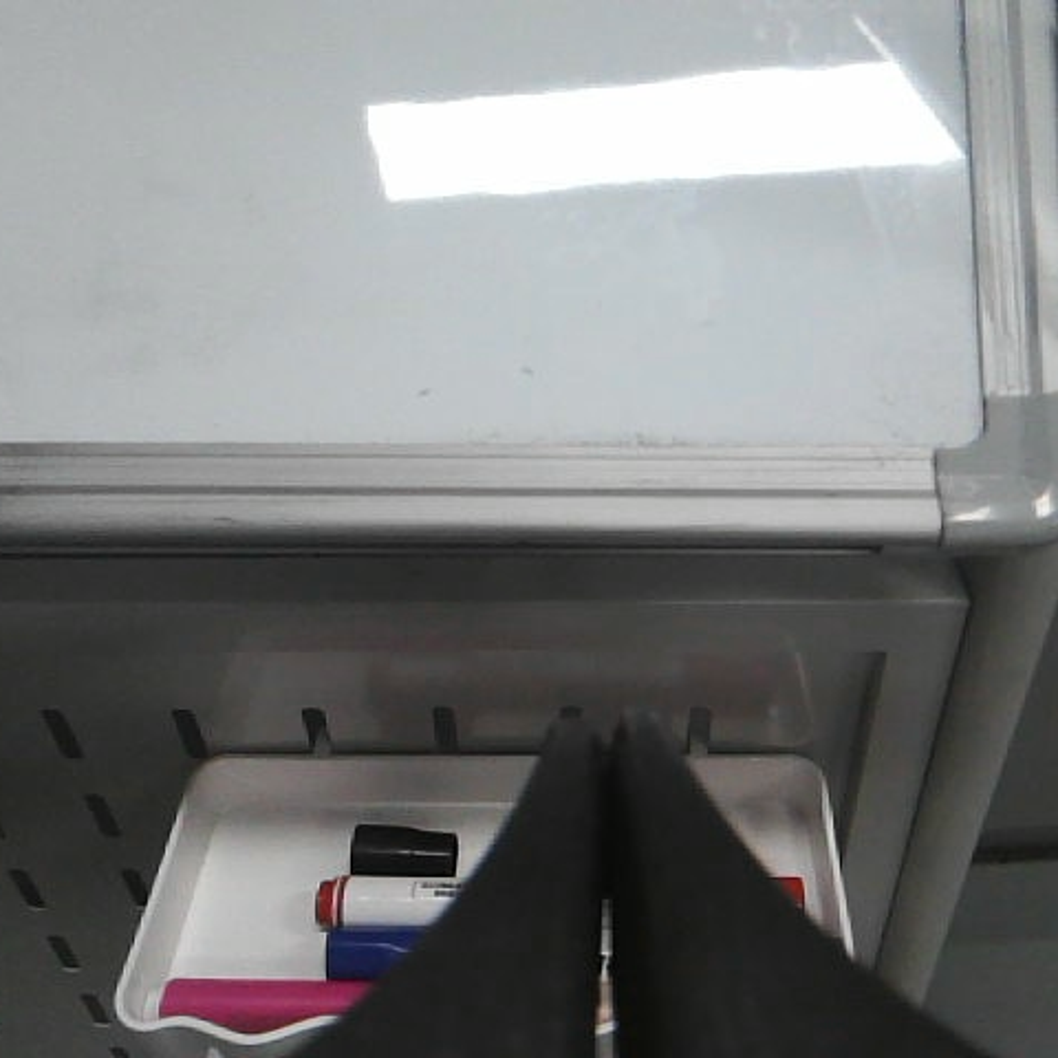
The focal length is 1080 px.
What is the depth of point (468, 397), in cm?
22.7
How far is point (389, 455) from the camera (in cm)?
22.3
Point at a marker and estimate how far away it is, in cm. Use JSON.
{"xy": [349, 902], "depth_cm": 32.3}
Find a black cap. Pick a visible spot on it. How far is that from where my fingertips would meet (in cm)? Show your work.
Where the fingertips would meet: at (617, 799), depth ≈ 11.7 cm
Black cap: at (384, 849), depth ≈ 33.7 cm
Ahead = object depth − fingertip depth = 33.7 − 11.7 = 22.0 cm
Right of the fingertips ≈ -7.1 cm
Down from the fingertips ≈ 7.5 cm
Distance = √(ahead² + right² + down²) = √(22.0² + (-7.1)² + 7.5²) = 24.3 cm
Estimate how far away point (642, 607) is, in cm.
28.2
